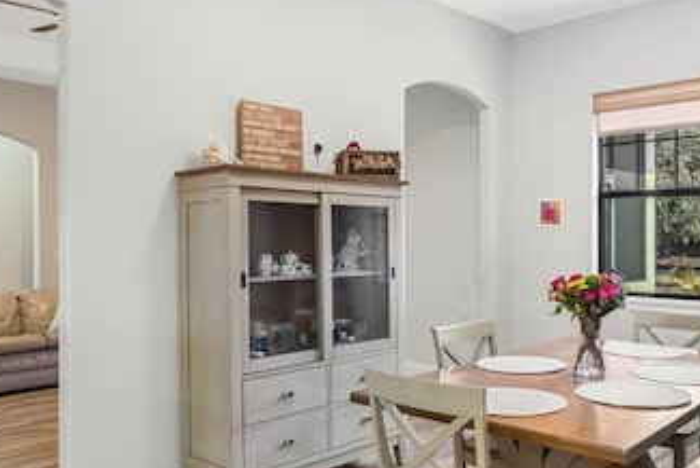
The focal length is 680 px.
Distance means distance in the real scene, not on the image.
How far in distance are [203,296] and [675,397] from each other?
2.07 metres

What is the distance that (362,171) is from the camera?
3848 mm

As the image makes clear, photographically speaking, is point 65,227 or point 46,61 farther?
point 46,61

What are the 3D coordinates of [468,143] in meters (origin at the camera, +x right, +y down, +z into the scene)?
(0.99, -0.75, 5.58)

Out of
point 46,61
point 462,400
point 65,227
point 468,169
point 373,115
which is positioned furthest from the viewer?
point 46,61

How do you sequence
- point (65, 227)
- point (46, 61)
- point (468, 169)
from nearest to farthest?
1. point (65, 227)
2. point (468, 169)
3. point (46, 61)

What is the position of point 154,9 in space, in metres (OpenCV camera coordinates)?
(-0.89, -1.04, 3.29)

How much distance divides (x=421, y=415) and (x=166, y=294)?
1.65 m

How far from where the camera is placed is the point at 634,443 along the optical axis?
185 centimetres

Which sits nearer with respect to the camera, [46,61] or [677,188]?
[677,188]

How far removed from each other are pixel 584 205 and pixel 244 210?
2.76 metres

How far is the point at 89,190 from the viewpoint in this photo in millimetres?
3094

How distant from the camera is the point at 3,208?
7794 millimetres

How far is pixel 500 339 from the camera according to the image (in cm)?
526

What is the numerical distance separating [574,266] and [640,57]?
1532mm

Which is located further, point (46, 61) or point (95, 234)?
point (46, 61)

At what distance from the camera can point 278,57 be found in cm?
375

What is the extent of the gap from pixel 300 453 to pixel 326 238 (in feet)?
3.48

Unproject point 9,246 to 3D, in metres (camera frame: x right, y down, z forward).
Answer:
(-3.64, 0.15, 7.79)

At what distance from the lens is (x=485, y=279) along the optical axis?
203 inches

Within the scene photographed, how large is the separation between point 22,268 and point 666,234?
6587mm

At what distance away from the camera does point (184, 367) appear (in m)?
3.37

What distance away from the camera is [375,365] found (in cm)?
369
